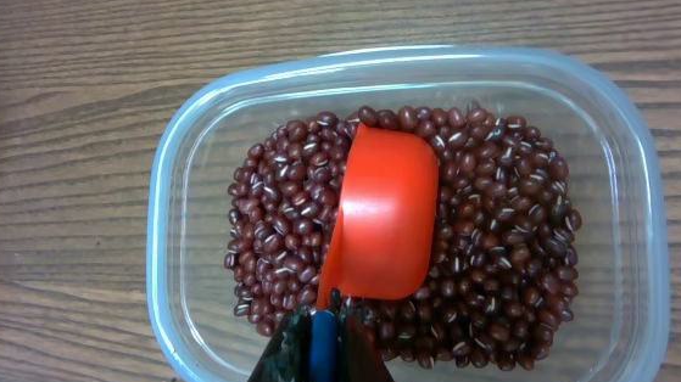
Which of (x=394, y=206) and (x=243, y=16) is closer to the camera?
(x=394, y=206)

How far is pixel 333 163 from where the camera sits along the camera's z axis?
0.15 meters

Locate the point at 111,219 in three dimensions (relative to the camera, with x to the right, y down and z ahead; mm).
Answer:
(-134, 17, 227)

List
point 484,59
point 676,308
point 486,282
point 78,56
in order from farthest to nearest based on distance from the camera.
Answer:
point 78,56, point 676,308, point 486,282, point 484,59

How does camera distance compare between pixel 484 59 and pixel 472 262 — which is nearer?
pixel 484 59

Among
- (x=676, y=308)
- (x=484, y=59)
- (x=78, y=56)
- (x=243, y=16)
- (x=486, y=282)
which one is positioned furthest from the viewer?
(x=78, y=56)

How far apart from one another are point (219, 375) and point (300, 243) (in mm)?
52

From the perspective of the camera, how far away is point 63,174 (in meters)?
0.24

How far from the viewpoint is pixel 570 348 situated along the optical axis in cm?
17.3

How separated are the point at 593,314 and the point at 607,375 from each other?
73mm

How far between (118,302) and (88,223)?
0.05m

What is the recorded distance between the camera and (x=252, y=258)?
0.16 metres

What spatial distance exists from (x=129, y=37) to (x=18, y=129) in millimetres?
96

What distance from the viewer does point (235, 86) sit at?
0.13 metres

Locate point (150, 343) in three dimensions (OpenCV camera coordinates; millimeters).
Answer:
(-105, 85, 216)

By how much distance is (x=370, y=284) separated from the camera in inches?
5.15

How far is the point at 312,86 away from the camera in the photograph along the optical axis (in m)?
0.13

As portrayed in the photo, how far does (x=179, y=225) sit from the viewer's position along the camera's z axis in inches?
5.63

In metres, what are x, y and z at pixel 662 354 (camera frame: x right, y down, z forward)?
(0.083, 0.042, 0.103)

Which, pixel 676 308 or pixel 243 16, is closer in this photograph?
pixel 676 308

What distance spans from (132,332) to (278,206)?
133 millimetres

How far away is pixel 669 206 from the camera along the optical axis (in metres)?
0.17

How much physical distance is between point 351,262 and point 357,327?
4.5cm
